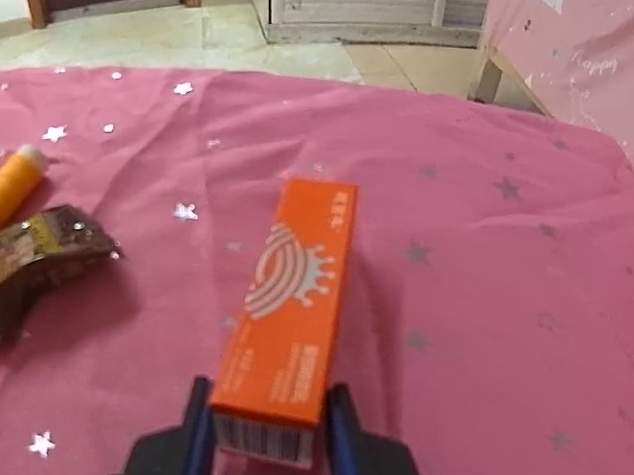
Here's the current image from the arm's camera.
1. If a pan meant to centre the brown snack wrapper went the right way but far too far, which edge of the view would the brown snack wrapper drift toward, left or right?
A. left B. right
B
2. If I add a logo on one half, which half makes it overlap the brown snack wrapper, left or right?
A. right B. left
B
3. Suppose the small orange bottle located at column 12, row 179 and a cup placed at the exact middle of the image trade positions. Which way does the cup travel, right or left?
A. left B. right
A
